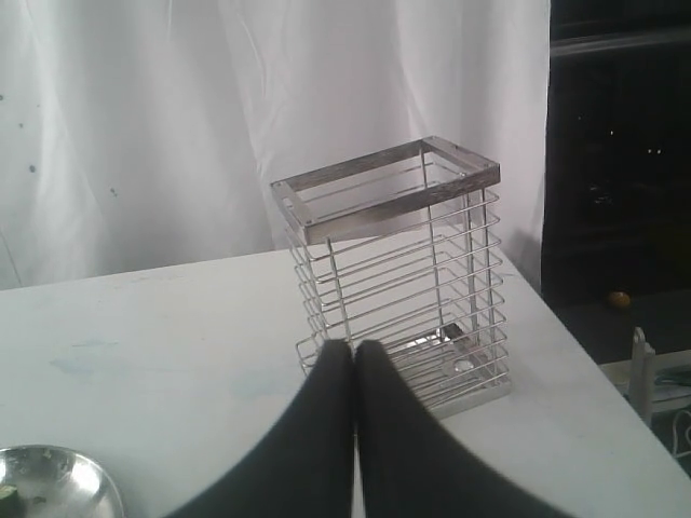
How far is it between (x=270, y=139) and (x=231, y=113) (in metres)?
0.06

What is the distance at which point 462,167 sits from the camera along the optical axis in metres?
0.40

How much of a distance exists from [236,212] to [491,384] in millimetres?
465

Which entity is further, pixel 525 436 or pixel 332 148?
pixel 332 148

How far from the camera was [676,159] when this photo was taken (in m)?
1.83

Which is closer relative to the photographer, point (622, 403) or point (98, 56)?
point (622, 403)

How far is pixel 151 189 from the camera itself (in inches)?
30.81

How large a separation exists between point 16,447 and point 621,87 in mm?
1783

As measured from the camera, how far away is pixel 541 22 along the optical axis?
680 millimetres

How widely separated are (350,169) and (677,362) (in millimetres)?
1239

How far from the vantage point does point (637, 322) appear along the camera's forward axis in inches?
60.04

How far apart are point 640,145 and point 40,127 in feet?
5.86

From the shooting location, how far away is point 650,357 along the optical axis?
986mm

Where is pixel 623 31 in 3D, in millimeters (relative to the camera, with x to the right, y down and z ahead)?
(617, -448, 1187)

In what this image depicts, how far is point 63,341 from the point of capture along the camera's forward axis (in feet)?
2.13

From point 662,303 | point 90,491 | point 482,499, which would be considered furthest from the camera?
point 662,303

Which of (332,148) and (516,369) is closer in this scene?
(516,369)

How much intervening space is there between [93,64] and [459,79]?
0.48 metres

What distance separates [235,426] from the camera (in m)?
0.50

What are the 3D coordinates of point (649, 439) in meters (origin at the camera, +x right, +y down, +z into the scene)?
(0.251, 0.169, 0.441)

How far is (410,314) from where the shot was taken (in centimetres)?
62.4

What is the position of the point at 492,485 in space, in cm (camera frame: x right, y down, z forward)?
(1.8, 3.1, 6.6)

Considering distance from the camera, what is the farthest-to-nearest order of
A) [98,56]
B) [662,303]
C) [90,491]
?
1. [662,303]
2. [98,56]
3. [90,491]
